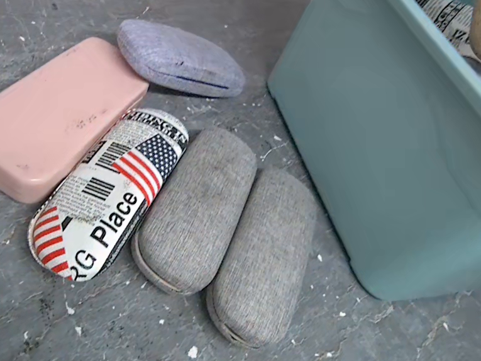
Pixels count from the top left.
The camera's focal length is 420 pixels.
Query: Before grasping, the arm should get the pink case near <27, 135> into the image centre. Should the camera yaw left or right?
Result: left
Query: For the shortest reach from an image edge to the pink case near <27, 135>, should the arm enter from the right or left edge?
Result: left
